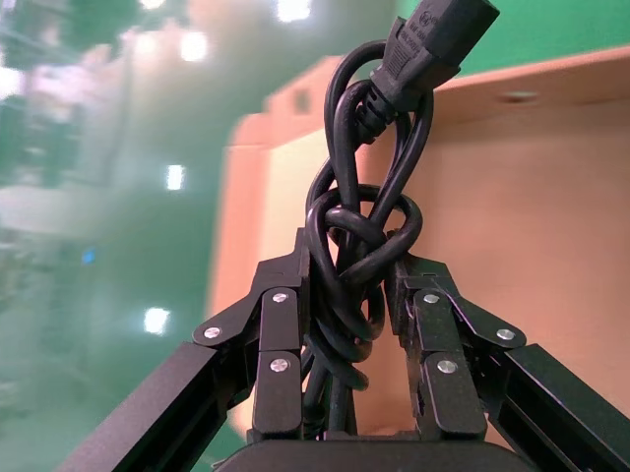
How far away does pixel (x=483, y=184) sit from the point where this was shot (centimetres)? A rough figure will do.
29
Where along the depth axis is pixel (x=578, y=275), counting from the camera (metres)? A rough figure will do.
0.25
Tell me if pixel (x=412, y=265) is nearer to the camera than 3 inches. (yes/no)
No
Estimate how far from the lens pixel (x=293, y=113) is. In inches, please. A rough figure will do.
16
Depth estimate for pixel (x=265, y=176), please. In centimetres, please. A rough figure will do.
42
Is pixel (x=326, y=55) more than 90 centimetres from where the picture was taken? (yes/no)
No
